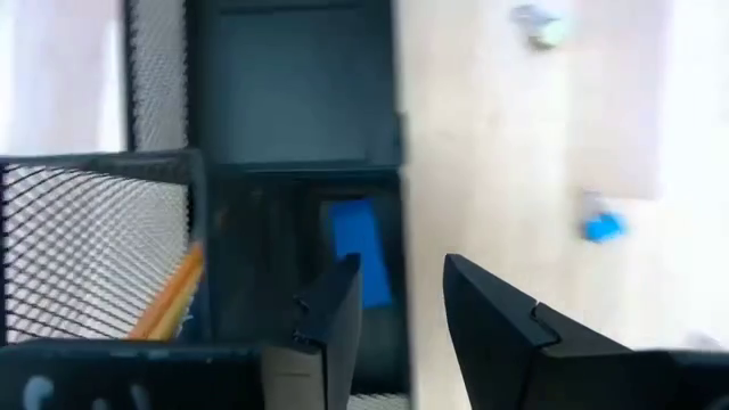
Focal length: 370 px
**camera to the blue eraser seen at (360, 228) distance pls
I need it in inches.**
Around 6.9 inches

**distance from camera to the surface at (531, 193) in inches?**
Around 7.1 inches

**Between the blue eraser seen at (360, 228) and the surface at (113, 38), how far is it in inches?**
Around 6.2 inches

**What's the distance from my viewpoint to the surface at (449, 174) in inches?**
Around 7.1 inches

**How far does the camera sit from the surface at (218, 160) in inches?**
Around 7.2 inches

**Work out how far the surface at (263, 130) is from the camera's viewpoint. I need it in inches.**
Around 7.2 inches

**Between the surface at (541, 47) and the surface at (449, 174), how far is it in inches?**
Around 3.1 inches

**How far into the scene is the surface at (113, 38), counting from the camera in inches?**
Around 7.3 inches

